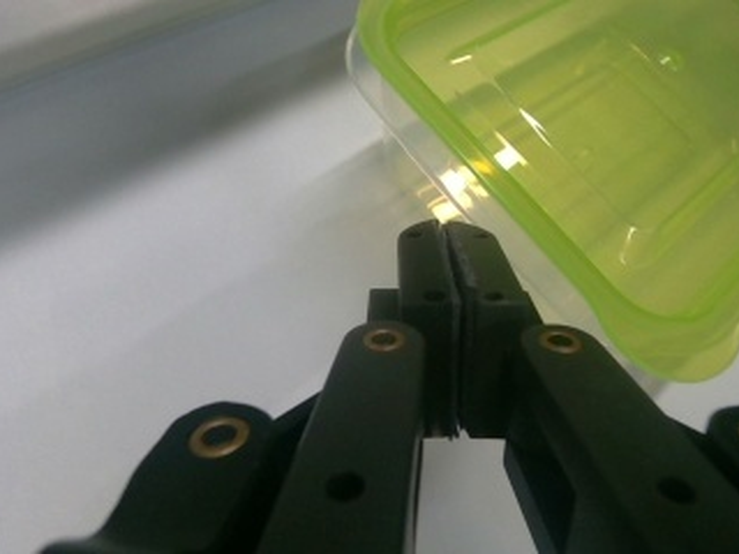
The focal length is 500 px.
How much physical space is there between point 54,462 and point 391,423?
9.2 cm

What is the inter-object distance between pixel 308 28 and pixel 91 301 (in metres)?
0.11

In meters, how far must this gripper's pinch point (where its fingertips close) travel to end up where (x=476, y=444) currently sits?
0.05

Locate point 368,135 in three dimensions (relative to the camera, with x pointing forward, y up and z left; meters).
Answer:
(0.162, 0.046, 0.000)

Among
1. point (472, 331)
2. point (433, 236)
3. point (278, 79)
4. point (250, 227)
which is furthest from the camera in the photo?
point (278, 79)

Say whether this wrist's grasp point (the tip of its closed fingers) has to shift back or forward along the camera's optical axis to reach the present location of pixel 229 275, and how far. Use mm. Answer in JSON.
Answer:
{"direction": "forward", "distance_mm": 27}

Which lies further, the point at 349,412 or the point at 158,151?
the point at 158,151

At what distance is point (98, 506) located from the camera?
0.11 metres

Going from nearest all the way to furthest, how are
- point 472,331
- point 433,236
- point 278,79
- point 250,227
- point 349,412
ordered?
point 349,412 → point 472,331 → point 433,236 → point 250,227 → point 278,79

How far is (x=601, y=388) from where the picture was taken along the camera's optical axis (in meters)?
0.07

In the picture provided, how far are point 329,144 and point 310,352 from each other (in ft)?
0.22

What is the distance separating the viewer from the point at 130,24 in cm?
15.3

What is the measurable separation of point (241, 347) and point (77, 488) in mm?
45

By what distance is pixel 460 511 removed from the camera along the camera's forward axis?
12.2cm

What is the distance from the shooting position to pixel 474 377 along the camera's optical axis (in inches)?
3.37

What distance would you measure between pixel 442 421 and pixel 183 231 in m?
0.09

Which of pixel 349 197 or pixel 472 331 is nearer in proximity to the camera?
pixel 472 331

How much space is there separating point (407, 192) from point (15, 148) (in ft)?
0.36

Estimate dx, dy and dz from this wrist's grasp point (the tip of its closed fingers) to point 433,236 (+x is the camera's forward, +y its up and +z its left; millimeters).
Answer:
(10, 12, 3)

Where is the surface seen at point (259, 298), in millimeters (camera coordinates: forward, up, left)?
(136, -6, 29)

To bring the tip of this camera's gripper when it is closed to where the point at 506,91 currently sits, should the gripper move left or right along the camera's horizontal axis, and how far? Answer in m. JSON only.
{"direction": "right", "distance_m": 0.031}

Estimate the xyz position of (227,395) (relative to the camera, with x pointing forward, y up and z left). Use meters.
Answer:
(0.125, -0.029, 0.034)

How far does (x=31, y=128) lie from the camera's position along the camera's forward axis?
5.71 inches

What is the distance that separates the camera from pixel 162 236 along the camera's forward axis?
0.14 metres

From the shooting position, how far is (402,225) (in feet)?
0.50

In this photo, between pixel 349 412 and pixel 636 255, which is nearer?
pixel 349 412

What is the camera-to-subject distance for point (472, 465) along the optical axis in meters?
0.13
